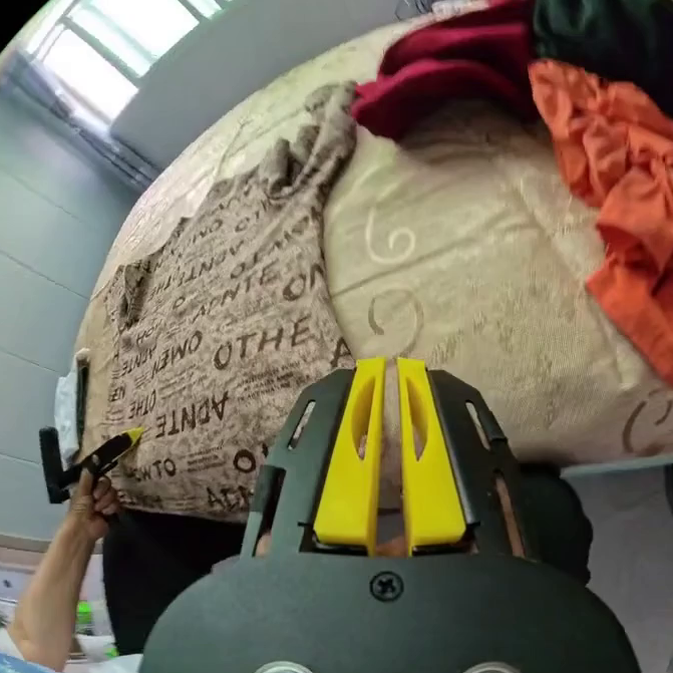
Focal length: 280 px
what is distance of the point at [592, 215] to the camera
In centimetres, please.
About 23.6 centimetres
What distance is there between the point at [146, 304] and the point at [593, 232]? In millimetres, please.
About 973 millimetres
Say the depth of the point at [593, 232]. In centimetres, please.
About 22.9 centimetres
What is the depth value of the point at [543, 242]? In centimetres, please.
About 25.8 centimetres
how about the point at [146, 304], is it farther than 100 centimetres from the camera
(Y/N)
N
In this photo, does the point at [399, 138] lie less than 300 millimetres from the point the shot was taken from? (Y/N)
N
